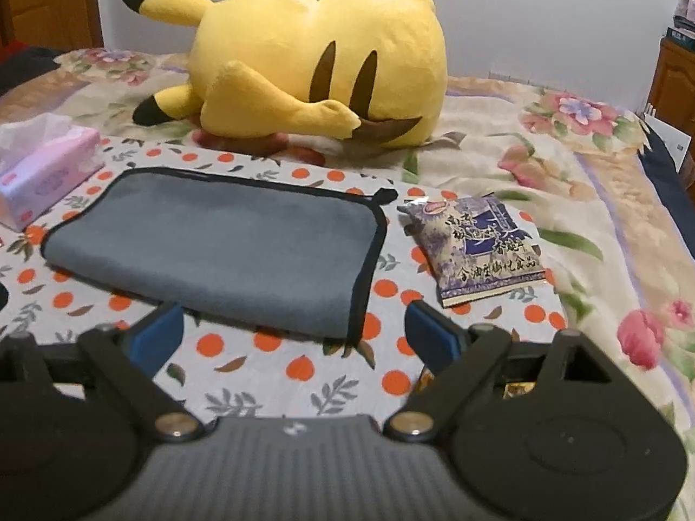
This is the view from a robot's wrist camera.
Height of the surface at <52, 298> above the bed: 0.0 cm.
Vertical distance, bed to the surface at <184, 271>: 2.0 cm.
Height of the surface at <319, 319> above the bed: 2.2 cm.
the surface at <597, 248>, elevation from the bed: 0.0 cm.
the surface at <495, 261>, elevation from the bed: 2.3 cm.
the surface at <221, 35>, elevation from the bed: 13.9 cm.
